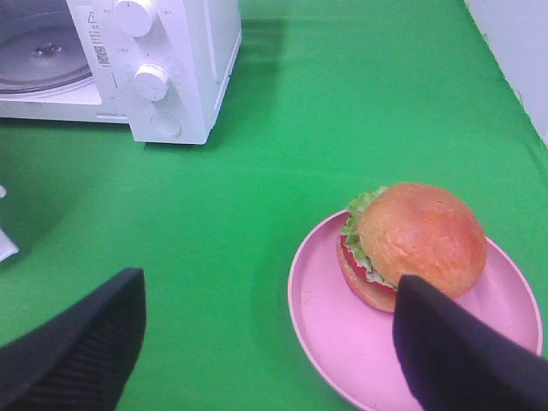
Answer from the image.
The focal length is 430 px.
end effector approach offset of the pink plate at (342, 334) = 192 millimetres
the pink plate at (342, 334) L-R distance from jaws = 62 millimetres right
